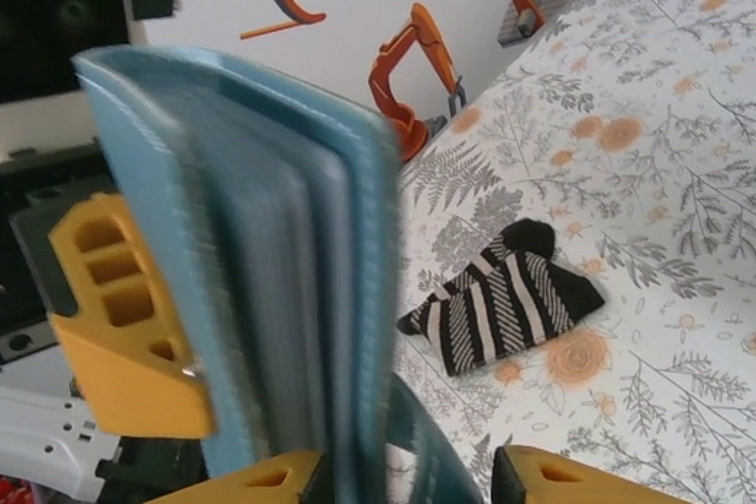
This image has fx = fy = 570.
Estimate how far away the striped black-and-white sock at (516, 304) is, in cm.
46.0
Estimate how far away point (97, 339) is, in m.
0.122
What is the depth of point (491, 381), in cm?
44.8
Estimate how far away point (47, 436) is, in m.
0.406
